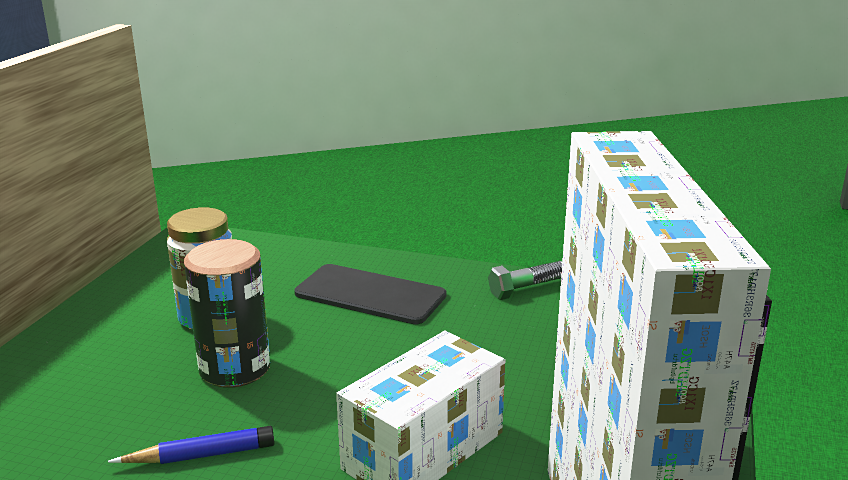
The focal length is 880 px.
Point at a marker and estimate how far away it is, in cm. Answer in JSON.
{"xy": [202, 446], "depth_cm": 69.9}
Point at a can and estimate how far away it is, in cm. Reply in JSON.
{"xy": [228, 312], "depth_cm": 75.9}
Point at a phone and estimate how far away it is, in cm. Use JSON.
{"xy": [371, 293], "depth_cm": 93.9}
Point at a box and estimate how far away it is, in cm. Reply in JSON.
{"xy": [650, 320], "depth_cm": 40.5}
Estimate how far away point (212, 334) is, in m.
0.769
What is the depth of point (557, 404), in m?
0.643
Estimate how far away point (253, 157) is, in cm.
321.8
